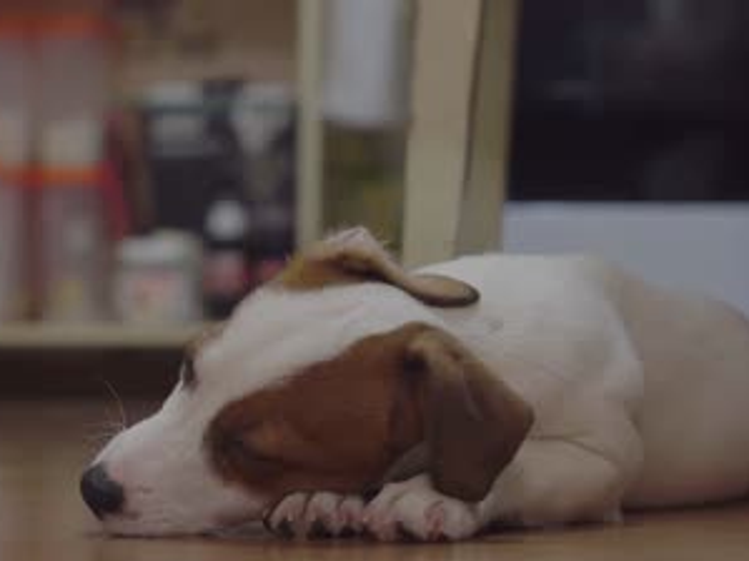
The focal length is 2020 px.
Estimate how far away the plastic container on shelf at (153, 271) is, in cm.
324.6
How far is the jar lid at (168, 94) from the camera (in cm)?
338.7
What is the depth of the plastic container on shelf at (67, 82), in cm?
348.5
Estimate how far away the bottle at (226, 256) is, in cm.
331.1
